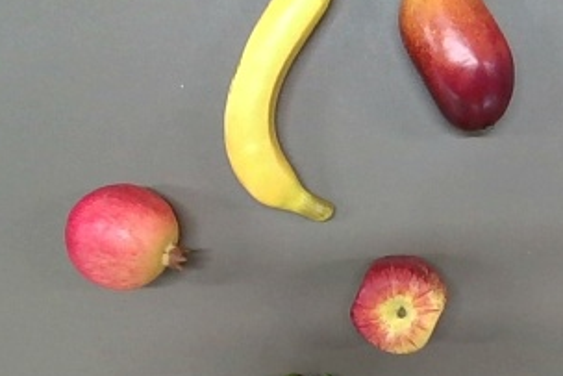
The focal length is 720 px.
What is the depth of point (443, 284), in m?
0.522
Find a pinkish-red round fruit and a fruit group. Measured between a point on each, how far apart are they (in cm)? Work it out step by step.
Pinkish-red round fruit: at (123, 236), depth ≈ 49.7 cm
Fruit group: at (450, 36), depth ≈ 47.8 cm
Difference in the image plane ≈ 26.2 cm
Depth difference = 49.7 - 47.8 = 1.9 cm
Distance = sqrt(difference in the image plane^2 + depth difference^2) = sqrt(26.2^2 + 1.9^2) = 26.3 cm
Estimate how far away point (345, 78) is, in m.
0.540
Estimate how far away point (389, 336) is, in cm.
50.4
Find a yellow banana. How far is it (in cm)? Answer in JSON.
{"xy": [295, 10], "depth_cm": 50.2}
